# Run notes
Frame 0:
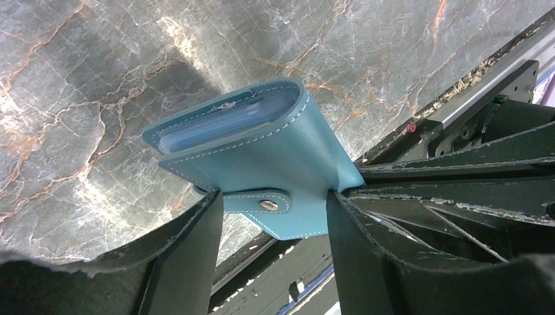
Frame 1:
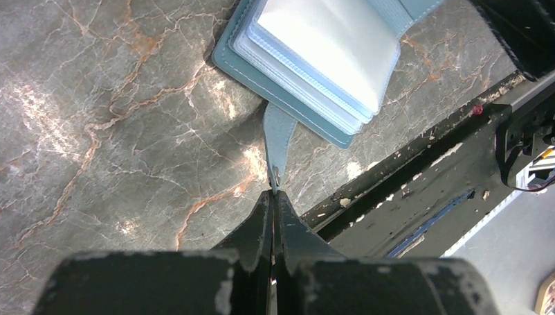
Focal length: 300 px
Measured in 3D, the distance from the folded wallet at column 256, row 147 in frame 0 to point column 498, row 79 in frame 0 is 356 mm.
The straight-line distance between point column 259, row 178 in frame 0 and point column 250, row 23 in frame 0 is 93 mm.
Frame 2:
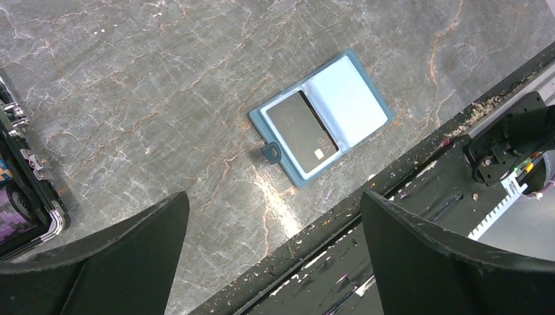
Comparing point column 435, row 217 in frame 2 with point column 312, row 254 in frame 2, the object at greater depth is point column 435, row 217 in frame 2.
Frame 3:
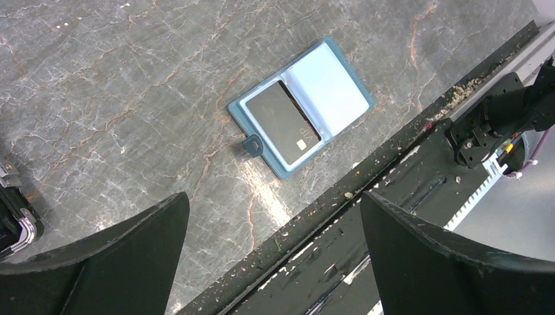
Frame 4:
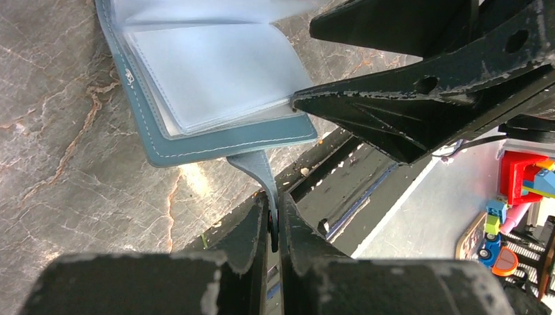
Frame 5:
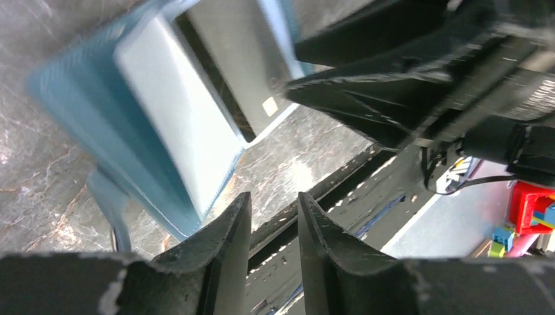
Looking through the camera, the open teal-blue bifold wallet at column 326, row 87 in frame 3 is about 357 mm away.
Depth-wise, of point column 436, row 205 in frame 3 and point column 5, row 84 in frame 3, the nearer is point column 5, row 84 in frame 3.
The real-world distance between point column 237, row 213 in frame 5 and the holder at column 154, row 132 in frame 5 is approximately 81 mm.
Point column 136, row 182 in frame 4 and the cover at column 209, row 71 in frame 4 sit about 78 mm from each other.
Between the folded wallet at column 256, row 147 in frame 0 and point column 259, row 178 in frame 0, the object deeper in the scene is point column 259, row 178 in frame 0.
